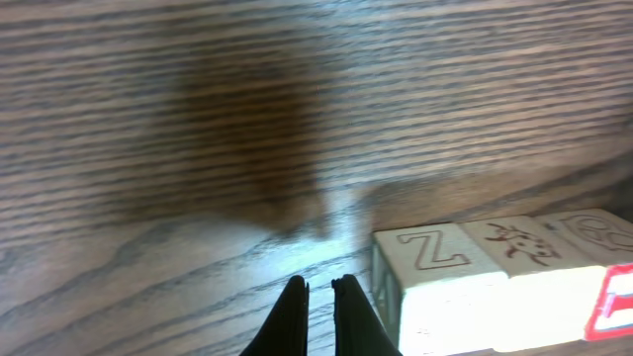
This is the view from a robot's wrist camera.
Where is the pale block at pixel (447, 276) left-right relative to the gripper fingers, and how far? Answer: right 3.7 cm
